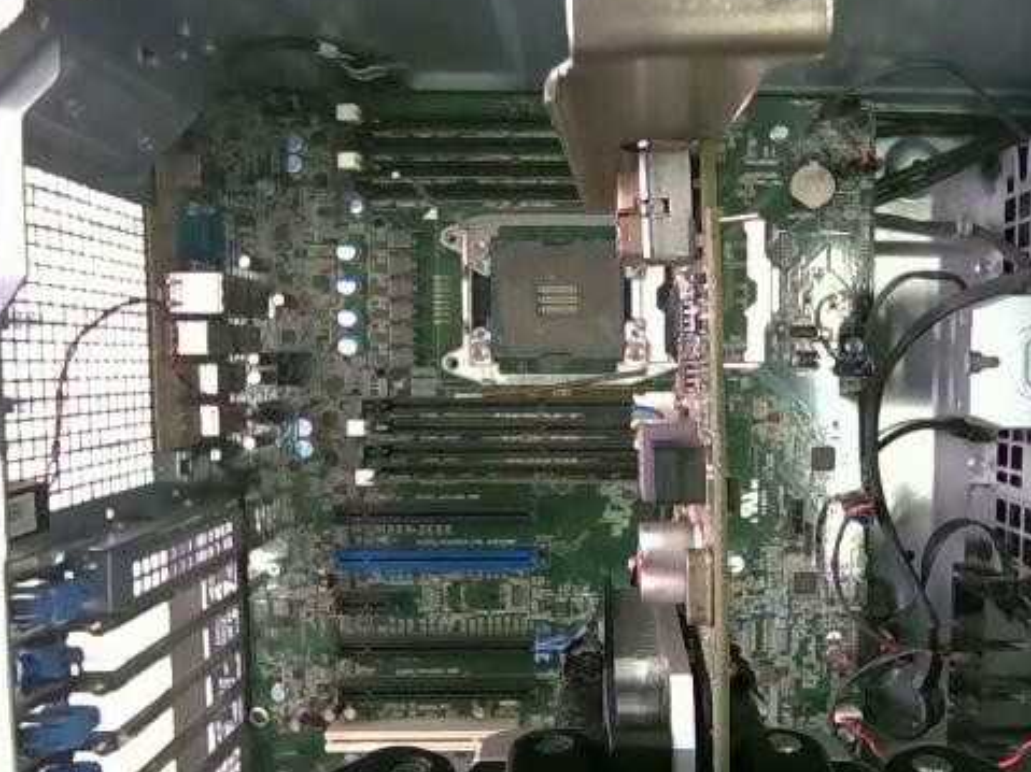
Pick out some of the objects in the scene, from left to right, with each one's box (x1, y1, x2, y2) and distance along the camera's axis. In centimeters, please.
- blue PCIe slot: [334, 544, 540, 574]; 38.2 cm
- black memory slot: [334, 501, 538, 525]; 38.2 cm
- black memory slot: [336, 675, 538, 701]; 38.3 cm
- black memory slot: [336, 632, 534, 658]; 38.7 cm
- black memory slot: [357, 176, 579, 204]; 37.2 cm
- black memory slot: [362, 131, 566, 163]; 36.8 cm
- black memory slot: [368, 153, 570, 183]; 37.2 cm
- CPU socket: [441, 213, 669, 385]; 37.8 cm
- black cable: [878, 417, 997, 452]; 39.7 cm

